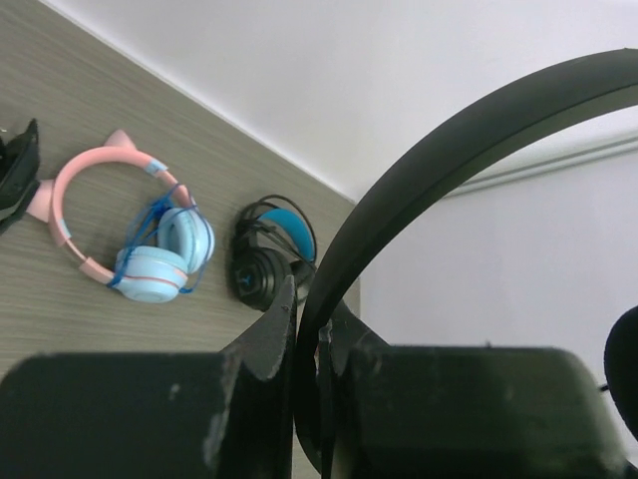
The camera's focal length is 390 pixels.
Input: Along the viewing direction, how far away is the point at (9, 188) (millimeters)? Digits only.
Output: 367
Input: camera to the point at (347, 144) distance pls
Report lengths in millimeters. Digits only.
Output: 794
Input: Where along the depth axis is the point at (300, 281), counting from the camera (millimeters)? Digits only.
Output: 644
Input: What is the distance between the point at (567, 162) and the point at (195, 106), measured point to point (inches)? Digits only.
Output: 28.9
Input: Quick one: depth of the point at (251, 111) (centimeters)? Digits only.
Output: 70.3
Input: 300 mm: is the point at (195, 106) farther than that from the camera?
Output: yes
